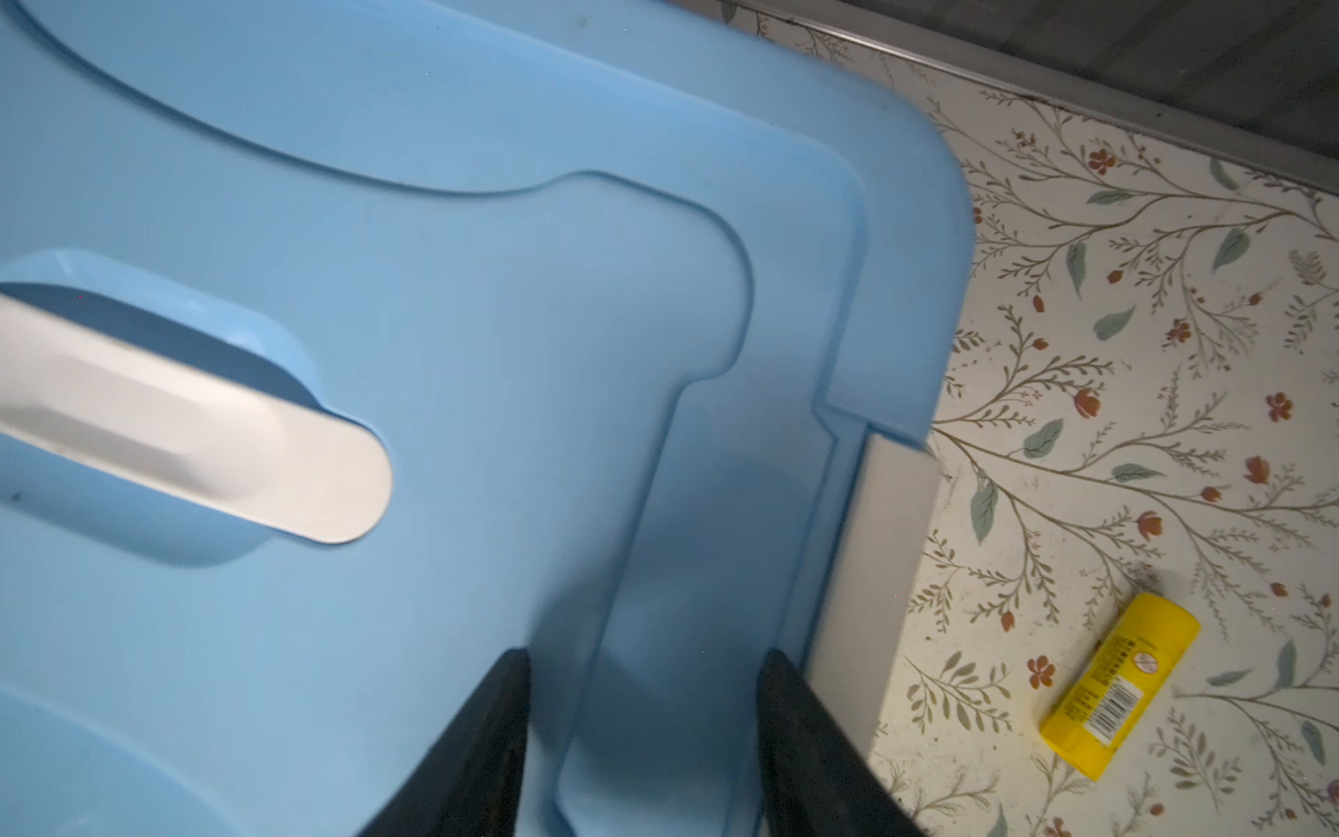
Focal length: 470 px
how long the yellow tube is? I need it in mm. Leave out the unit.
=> 98
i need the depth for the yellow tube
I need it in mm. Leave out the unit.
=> 246
